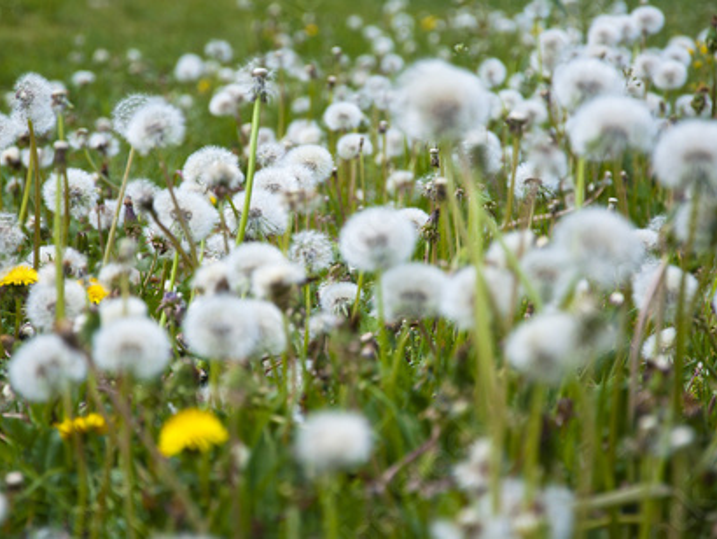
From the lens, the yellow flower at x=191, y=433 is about 65.5 centimeters away.
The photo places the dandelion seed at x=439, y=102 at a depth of 59.1 centimeters.
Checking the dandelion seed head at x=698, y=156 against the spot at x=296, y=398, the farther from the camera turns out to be the spot at x=296, y=398.
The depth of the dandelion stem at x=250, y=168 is 87.5 centimeters.
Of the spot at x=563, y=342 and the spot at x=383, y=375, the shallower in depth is the spot at x=563, y=342.
